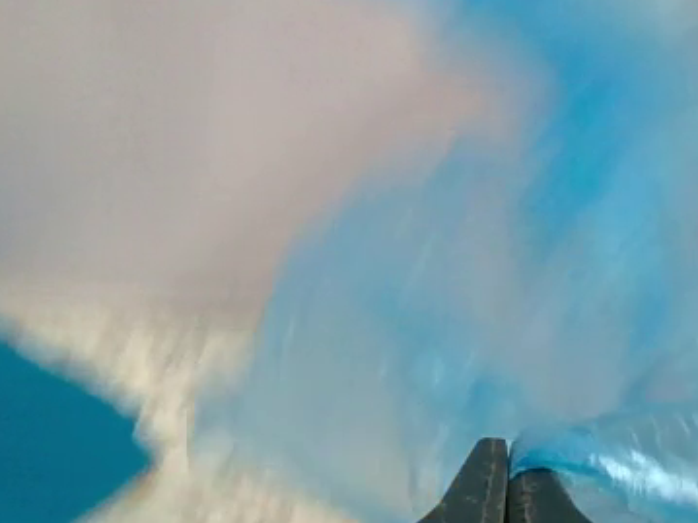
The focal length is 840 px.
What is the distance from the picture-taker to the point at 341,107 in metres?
0.79

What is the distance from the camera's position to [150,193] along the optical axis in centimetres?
78.1

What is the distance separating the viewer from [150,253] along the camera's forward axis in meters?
0.83

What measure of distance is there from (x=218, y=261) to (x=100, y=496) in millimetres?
304

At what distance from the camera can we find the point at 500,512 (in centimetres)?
10.3

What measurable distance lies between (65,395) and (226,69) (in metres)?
0.28

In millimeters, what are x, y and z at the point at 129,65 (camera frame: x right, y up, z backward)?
(-158, 145, -688)

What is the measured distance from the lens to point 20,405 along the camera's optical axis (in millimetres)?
640

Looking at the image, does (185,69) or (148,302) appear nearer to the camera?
(185,69)

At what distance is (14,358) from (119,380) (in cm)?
7.5

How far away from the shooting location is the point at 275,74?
74.1 cm

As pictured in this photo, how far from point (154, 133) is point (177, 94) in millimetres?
40

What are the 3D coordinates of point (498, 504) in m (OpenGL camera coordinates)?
(0.019, -0.032, -0.105)

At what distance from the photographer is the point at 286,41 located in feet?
2.38

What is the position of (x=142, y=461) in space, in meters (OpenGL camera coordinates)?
(-0.151, -0.152, -0.659)

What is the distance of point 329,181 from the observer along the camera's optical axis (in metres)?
0.85

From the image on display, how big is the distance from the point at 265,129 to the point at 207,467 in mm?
296

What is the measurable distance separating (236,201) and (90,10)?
0.729 ft

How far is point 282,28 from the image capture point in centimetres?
71.4
